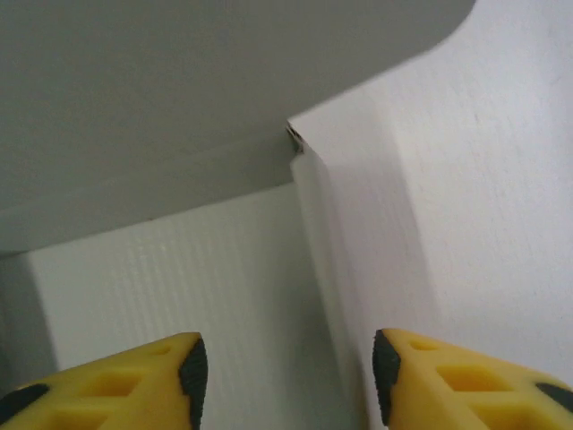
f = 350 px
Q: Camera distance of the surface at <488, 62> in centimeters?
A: 11.1
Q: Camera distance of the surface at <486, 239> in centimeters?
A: 11.4
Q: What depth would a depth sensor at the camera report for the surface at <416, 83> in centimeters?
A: 11.4
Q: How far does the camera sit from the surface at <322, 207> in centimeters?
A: 12.0
